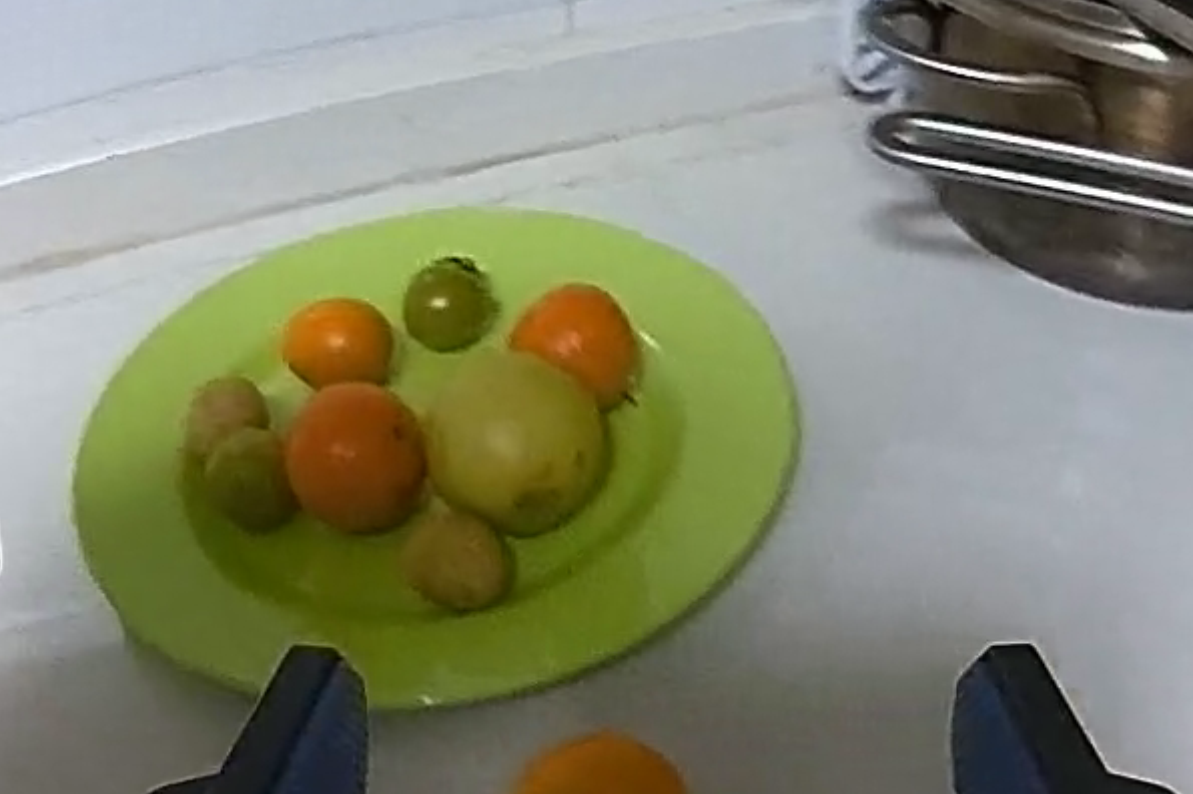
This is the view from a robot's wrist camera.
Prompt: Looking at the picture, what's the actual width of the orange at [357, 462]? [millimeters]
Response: 40 millimeters

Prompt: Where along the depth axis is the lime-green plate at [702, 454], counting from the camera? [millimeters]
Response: 360 millimeters

